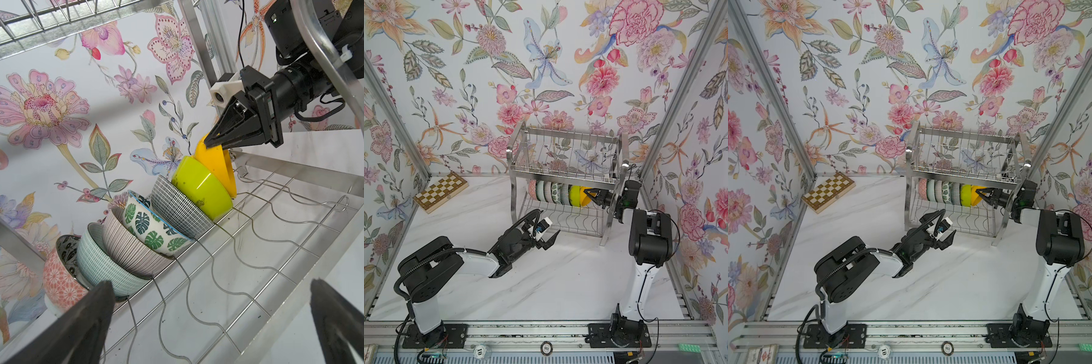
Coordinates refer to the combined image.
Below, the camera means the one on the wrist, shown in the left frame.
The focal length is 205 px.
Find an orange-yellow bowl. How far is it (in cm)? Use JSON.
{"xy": [220, 167], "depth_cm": 30.6}
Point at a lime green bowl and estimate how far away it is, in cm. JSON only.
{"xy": [201, 189], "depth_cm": 29.9}
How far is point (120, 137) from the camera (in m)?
0.498
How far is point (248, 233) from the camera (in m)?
0.337
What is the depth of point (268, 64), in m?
0.581
